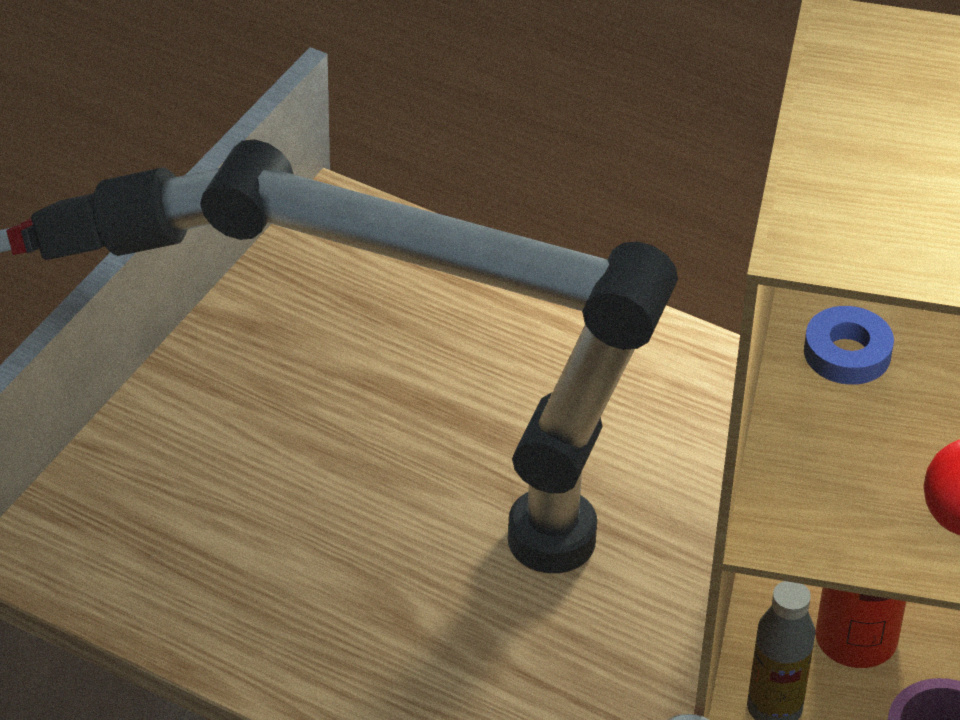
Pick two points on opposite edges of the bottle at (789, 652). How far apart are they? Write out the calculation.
True size ≈ 4.5 cm
Edge pixels: (755, 648), (811, 656)
Apparent size = √((811 - 755)² + (656 - 648)²) = 57 px
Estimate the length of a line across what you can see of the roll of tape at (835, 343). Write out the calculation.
True size ≈ 6.8 cm
Edge pixels: (805, 339), (891, 351)
Apparent size = √((891 - 805)² + (351 - 339)²) = 87 px
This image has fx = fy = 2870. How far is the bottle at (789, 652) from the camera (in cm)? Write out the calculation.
Distance = focal length × true size / apparent size = 2870 × 4.5 / 57 = 226.6 cm
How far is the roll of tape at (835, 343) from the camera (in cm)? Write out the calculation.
Distance = focal length × true size / apparent size = 2870 × 6.8 / 87 = 224.3 cm
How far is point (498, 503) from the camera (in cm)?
256.5
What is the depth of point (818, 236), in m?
1.942
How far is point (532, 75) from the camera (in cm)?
397.3
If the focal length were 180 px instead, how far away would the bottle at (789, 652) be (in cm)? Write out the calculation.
Distance = focal length × true size / apparent size = 180 × 4.5 / 57 = 14.2 cm
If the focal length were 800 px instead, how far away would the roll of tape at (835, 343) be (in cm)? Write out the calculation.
Distance = focal length × true size / apparent size = 800 × 6.8 / 87 = 62.5 cm
